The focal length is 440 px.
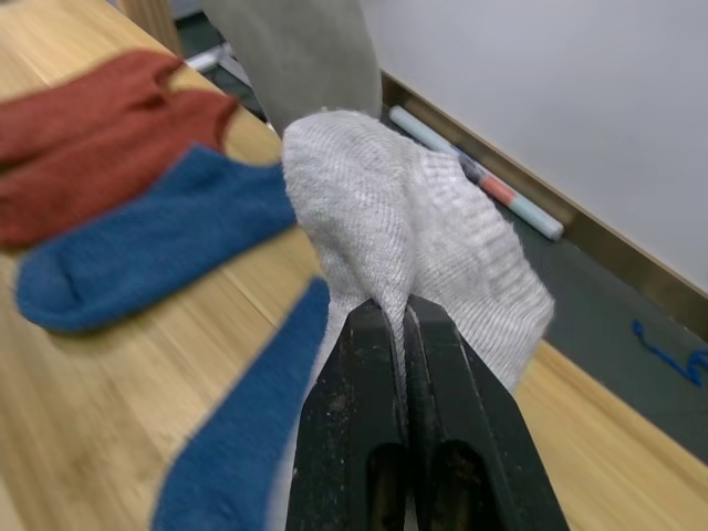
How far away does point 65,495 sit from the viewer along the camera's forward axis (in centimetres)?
20.1

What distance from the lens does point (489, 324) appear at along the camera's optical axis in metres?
0.112

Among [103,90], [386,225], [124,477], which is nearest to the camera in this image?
[386,225]

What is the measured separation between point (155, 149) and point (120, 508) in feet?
0.779

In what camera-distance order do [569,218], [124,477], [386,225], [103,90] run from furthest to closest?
[569,218] → [103,90] → [124,477] → [386,225]

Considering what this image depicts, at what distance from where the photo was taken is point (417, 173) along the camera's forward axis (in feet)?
0.403

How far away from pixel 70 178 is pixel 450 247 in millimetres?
297

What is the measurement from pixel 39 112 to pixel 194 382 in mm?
271

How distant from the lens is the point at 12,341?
245mm

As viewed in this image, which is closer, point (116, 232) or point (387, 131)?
point (387, 131)

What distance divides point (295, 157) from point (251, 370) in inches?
5.66

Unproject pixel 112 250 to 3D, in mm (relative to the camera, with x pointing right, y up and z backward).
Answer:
(-151, 7, -267)

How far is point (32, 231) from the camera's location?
267 mm

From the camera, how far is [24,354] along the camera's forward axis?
0.241 m

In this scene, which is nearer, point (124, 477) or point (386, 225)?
point (386, 225)

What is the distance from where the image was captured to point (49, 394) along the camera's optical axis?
0.228 metres

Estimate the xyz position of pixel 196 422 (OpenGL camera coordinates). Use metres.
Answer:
(-0.081, -0.082, -0.220)

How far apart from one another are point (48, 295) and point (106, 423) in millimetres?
76

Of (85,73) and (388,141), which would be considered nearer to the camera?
(388,141)

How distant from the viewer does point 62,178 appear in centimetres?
29.7

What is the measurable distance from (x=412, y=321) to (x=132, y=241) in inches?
9.74

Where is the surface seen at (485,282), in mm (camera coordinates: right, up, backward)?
(35, -6, -115)

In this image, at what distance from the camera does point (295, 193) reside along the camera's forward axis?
116 millimetres
